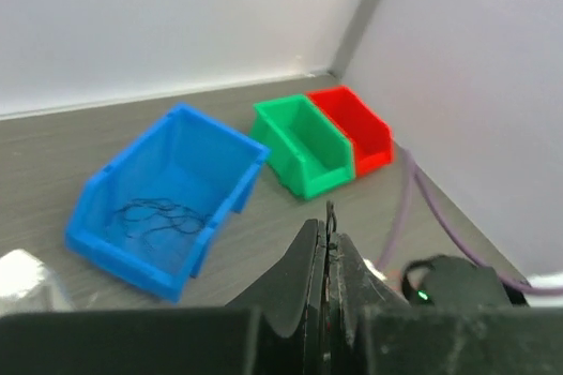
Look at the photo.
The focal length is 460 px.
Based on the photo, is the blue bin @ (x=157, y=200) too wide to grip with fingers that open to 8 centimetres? Yes.
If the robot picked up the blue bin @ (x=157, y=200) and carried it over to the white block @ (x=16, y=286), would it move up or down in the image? Down.
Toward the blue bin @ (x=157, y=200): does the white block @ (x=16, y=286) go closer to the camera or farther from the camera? Farther.
